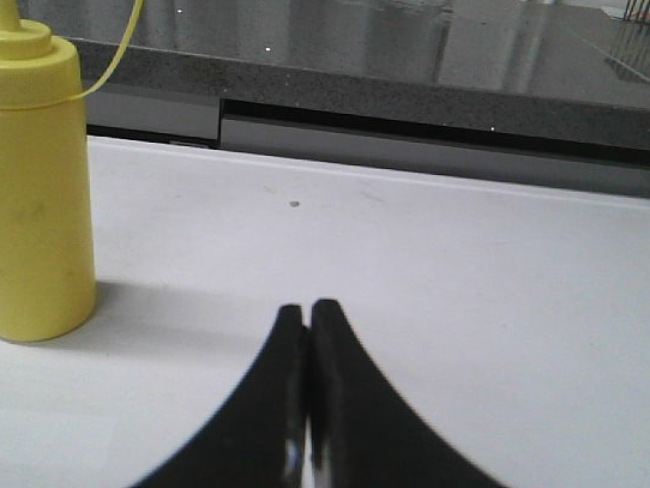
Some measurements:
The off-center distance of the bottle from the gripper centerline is 138 millimeters left.
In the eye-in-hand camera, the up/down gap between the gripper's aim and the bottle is 19 millimeters up.
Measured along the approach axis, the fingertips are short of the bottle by 170 millimeters.
